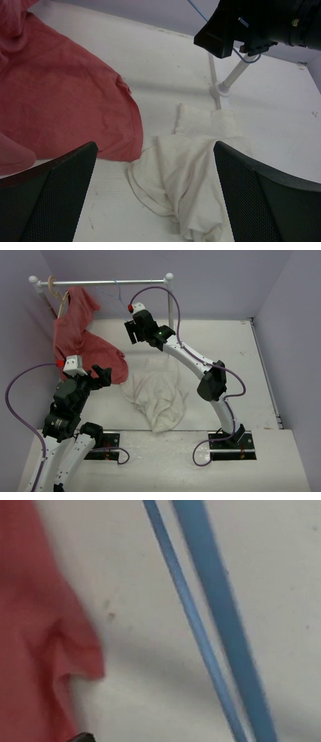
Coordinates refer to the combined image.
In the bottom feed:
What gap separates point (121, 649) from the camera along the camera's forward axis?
0.38 m

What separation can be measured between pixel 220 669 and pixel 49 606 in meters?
0.13

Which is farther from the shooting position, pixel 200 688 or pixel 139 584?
pixel 139 584

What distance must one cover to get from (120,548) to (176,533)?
0.154ft

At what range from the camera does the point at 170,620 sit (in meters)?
0.38

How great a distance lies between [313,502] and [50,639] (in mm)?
238

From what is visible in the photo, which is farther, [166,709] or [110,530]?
[110,530]

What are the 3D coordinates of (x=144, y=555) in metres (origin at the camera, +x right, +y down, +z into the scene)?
(-0.012, -0.052, 0.400)

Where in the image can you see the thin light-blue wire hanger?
(210, 582)

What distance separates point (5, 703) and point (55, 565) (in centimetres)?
10.7

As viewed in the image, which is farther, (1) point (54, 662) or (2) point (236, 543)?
(2) point (236, 543)

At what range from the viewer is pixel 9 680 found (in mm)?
352

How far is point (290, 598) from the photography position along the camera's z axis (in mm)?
378

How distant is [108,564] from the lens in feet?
1.32

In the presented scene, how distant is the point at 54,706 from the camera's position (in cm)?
34.7

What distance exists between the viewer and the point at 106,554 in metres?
0.40

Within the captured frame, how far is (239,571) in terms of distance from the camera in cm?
39.0

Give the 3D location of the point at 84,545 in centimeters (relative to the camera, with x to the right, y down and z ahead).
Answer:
(-6.0, -6.0, 40.8)
